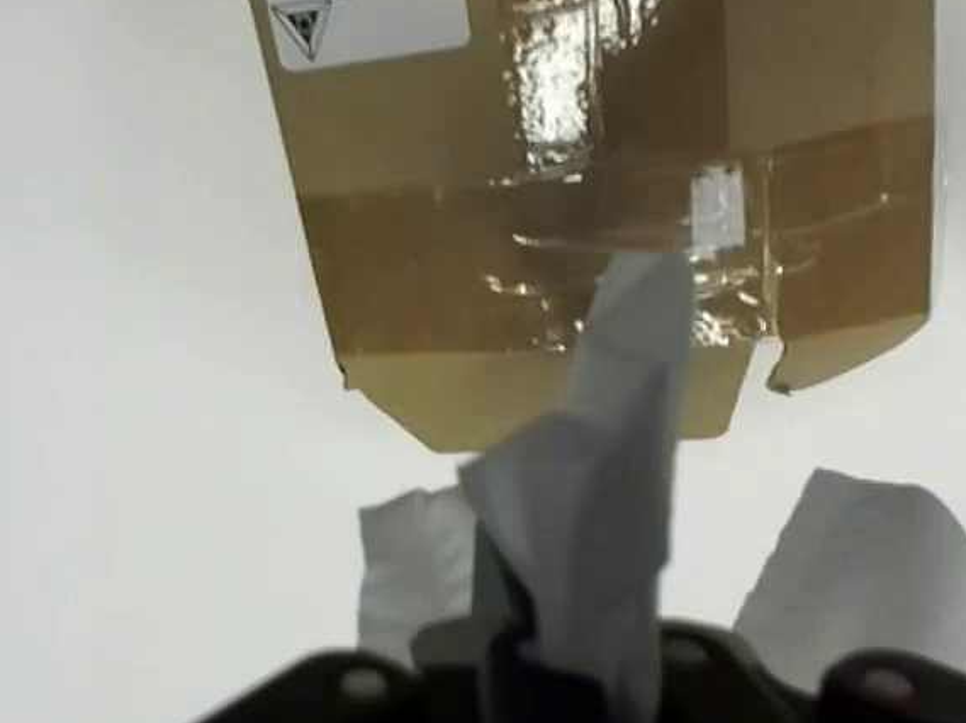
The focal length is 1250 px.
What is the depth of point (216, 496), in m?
0.448
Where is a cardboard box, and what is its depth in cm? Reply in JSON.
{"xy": [601, 34], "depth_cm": 29.7}
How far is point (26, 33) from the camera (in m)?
0.372
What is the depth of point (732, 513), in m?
0.424
